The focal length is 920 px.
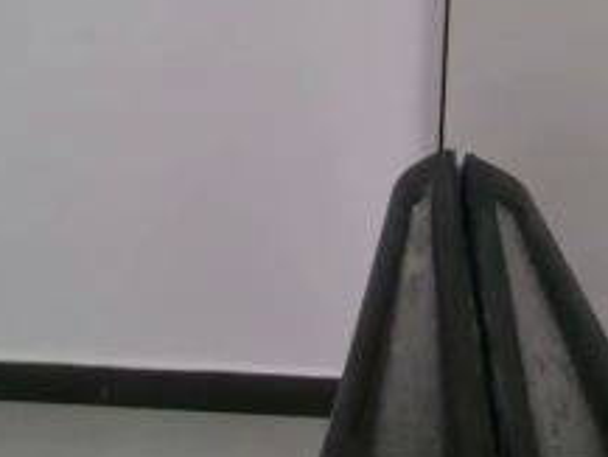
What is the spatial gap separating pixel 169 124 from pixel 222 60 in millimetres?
110

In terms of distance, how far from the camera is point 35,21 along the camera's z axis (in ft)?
3.301

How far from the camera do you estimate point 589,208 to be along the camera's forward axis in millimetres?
696

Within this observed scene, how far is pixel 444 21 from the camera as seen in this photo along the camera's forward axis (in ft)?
1.942

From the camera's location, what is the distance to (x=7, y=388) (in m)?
1.375

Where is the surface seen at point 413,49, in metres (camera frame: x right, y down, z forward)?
(0.117, -0.192, 0.976)

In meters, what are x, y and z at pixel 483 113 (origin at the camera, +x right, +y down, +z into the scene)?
(0.129, -0.082, 0.649)

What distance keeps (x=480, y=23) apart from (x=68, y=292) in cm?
81.6

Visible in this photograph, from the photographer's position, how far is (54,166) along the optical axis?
3.698 feet

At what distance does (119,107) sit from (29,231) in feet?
0.778

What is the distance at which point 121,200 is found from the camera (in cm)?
114.8

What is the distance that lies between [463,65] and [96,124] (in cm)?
57.4

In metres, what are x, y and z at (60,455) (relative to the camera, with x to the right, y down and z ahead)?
(-0.340, 0.319, 1.320)

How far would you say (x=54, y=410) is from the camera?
1377 millimetres

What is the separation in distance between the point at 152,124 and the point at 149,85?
0.052 meters

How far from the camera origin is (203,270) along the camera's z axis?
121.0cm

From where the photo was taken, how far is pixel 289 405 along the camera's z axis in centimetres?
133.9

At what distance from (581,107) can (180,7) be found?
0.492 m
